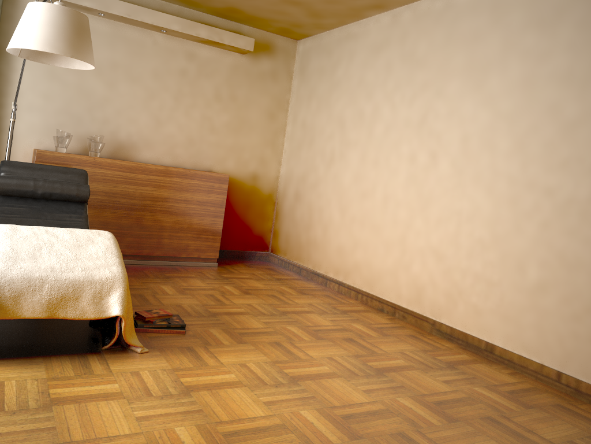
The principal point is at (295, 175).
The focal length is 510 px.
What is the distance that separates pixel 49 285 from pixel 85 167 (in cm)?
218

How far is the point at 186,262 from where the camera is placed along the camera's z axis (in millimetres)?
4755

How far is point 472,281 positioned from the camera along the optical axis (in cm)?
330

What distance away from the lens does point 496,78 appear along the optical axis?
10.9 feet

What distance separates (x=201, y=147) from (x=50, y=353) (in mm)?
3098

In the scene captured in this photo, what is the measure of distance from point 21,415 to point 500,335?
2.56 metres

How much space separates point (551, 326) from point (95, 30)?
4295mm

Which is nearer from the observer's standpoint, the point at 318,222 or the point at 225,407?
the point at 225,407

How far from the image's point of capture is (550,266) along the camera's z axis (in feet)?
9.39

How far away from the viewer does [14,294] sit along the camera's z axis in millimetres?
2174

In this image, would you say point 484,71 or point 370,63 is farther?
point 370,63

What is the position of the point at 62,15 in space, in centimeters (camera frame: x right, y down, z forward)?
(-123, -85, 269)

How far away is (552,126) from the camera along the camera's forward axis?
9.69 ft

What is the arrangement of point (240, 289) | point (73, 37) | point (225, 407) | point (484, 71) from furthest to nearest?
point (240, 289)
point (484, 71)
point (73, 37)
point (225, 407)

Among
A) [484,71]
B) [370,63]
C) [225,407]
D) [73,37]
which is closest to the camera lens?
[225,407]

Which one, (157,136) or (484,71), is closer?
(484,71)

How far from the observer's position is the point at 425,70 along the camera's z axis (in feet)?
12.8

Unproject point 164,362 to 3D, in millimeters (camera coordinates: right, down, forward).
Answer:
(-615, 874, 2398)

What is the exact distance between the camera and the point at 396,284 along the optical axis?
154 inches

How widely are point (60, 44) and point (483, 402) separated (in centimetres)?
277

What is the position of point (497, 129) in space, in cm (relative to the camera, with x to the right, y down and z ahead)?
(130, -30, 328)

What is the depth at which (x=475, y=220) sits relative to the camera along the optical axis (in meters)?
3.34

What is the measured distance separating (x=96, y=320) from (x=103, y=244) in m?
0.41
